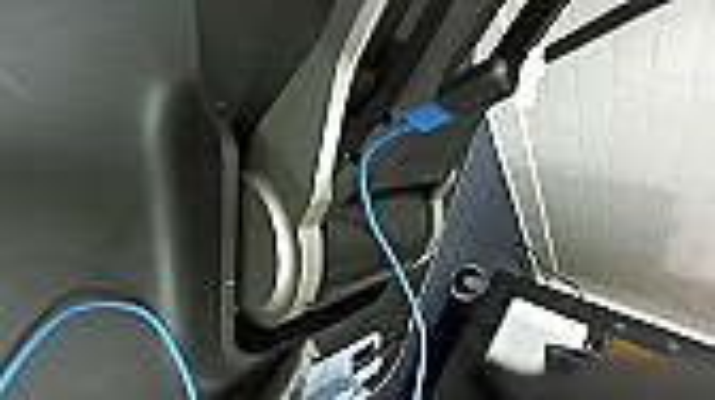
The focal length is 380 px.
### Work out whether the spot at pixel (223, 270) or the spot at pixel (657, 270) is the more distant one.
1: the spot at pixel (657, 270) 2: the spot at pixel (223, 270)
1

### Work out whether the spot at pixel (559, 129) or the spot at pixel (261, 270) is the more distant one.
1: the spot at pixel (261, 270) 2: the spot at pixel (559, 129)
2

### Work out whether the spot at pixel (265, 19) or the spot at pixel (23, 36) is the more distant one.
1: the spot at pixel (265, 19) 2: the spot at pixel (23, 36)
1

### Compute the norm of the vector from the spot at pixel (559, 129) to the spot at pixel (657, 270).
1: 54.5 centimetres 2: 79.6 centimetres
2

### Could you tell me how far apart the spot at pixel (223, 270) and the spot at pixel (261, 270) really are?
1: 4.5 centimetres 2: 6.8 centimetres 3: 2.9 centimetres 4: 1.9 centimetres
3

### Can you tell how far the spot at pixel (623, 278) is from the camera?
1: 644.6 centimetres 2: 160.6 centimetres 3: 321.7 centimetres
2

